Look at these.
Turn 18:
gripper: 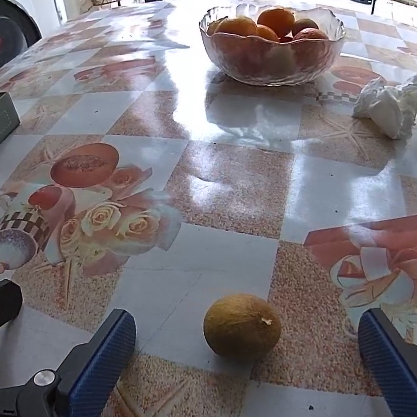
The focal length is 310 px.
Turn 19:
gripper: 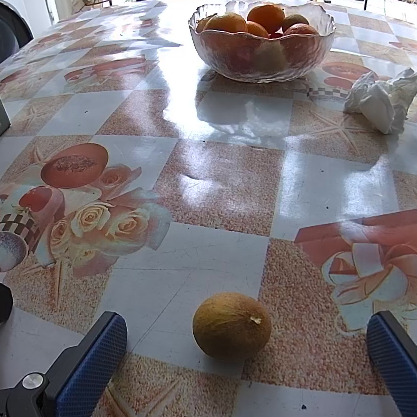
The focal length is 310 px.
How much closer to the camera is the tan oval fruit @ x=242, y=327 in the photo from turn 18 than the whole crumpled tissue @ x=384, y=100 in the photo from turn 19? 6.5 cm
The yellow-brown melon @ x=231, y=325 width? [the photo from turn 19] approximately 2.7 cm
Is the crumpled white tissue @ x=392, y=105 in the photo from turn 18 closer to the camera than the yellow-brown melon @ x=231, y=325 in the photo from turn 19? nope
